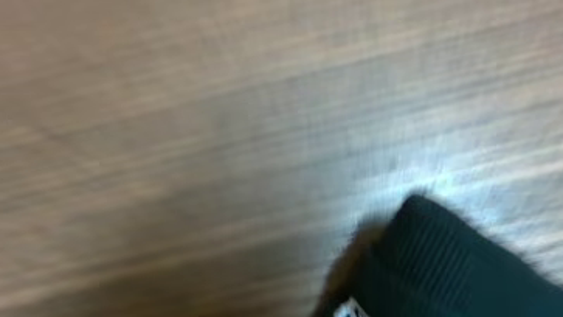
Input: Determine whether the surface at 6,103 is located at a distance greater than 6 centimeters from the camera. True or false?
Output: True
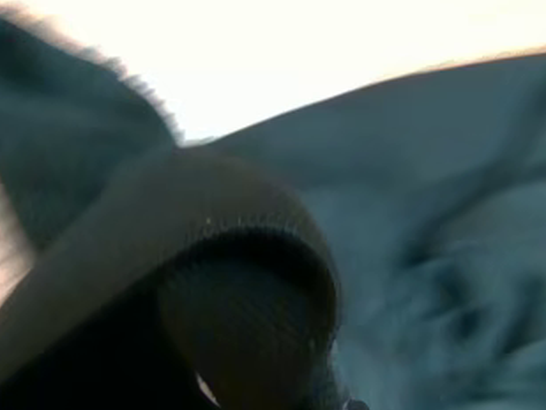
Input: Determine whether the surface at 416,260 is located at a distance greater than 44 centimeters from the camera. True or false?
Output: False
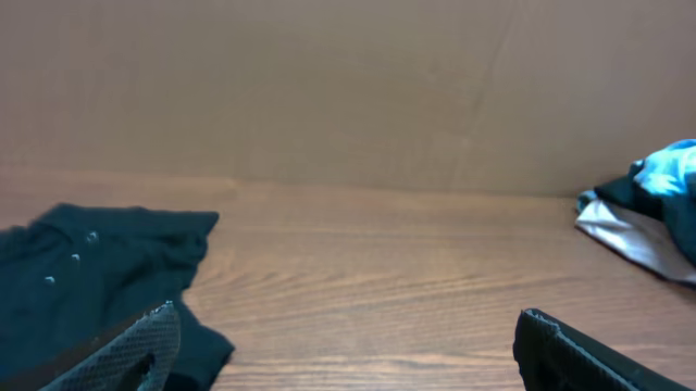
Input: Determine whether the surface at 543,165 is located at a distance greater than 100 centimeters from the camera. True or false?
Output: False
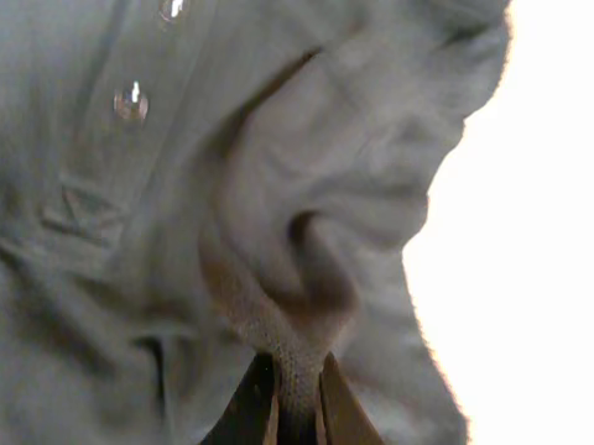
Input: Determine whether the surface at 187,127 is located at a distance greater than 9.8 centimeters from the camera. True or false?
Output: True
